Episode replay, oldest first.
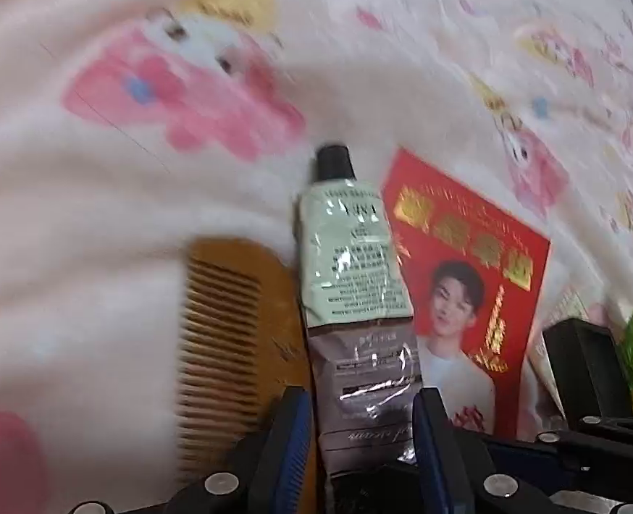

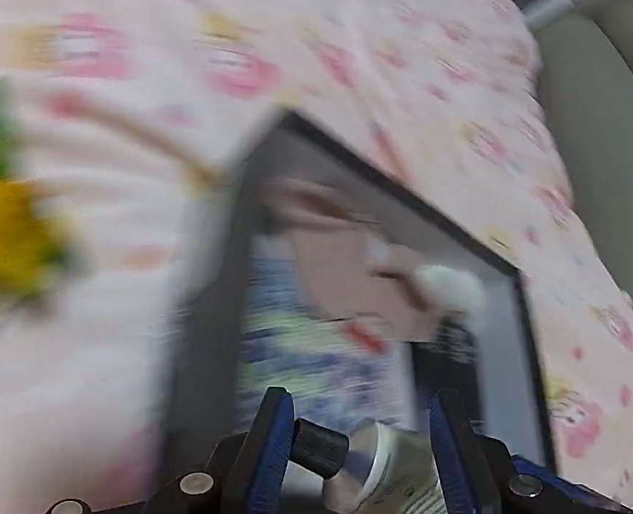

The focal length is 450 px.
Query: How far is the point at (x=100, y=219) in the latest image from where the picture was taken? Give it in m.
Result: 0.253 m
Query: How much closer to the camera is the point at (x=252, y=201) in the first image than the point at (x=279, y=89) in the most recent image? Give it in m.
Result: 0.275 m
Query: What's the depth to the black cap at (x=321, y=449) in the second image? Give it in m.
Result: 0.120 m
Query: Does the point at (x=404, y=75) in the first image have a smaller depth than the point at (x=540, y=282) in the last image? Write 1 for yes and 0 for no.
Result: 1
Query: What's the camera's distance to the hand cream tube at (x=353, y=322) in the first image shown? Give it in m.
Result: 0.131 m
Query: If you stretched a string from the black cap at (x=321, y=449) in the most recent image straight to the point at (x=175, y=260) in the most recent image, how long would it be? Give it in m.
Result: 0.193 m
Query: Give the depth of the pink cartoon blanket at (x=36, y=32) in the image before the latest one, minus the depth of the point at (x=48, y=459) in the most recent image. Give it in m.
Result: -0.064 m
